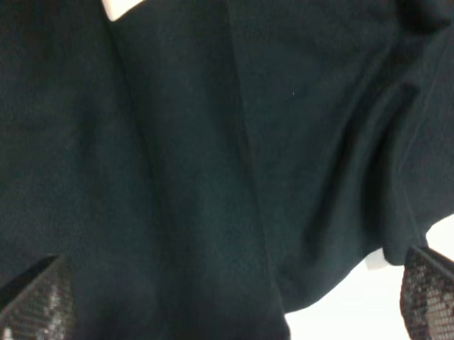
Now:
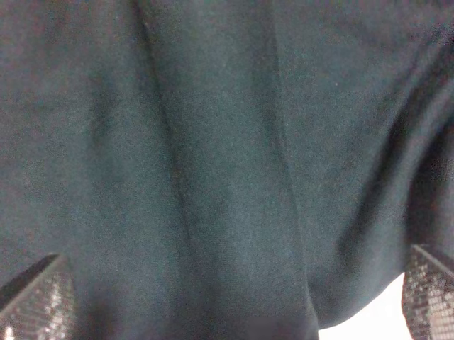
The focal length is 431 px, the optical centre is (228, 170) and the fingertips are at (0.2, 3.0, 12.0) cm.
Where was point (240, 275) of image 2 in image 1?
[214, 266]
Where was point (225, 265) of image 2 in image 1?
[199, 257]
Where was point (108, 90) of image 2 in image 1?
[92, 109]
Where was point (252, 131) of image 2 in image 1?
[214, 139]
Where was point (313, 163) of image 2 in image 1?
[277, 164]
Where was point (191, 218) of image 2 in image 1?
[169, 217]
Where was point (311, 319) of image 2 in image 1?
[278, 308]
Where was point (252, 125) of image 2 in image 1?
[214, 134]
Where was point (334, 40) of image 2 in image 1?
[289, 56]
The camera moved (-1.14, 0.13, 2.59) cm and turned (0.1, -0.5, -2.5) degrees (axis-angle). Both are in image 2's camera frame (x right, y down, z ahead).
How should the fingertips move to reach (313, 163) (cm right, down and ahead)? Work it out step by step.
Match in image 1: (277, 164)
Lens distortion: small
Without the rotation = (277, 164) rotated by (-0.1, 0.5, 2.5) degrees = (281, 167)
Parallax in x = 281 - 313 = -32 px
Pixels from centre = 281 - 228 = 53 px
Depth = (focal length * move right - pixels from centre * move ahead) / parallax = (431 * (-1.14) - 53 * 2.59) / (-32) = (-491.34 - 137.27) / (-32) = -628.61 / (-32) = 19.6 cm
Right of the camera = (x - centre x) * depth / focal length = (313 - 228) * 19.6 / 431 = 3.9 cm
Down from the camera = (y - centre y) * depth / focal length = (163 - 170) * 19.6 / 431 = -0.3 cm
Offset = (right, down, depth) - fingertips = (3.9, -0.3, 19.6) - (0.2, 3.0, 12.0) = (3.7, -3.3, 7.6) cm
Between the fingers? no
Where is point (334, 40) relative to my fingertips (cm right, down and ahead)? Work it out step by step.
Match in image 1: (289, 56)
Lens distortion: small
Without the rotation = (289, 56) rotated by (-0.1, 0.5, 2.5) degrees = (298, 60)
Parallax in x = 298 - 334 = -36 px
Pixels from centre = 298 - 228 = 70 px
Depth = (focal length * move right - pixels from centre * move ahead) / parallax = (431 * (-1.14) - 70 * 2.59) / (-36) = (-491.34 - 181.3) / (-36) = -672.64 / (-36) = 18.7 cm
Right of the camera = (x - centre x) * depth / focal length = (334 - 228) * 18.7 / 431 = 4.6 cm
Down from the camera = (y - centre y) * depth / focal length = (40 - 170) * 18.7 / 431 = -5.6 cm
Offset = (right, down, depth) - fingertips = (4.6, -5.6, 18.7) - (0.2, 3.0, 12.0) = (4.4, -8.6, 6.7) cm
Between the fingers? no
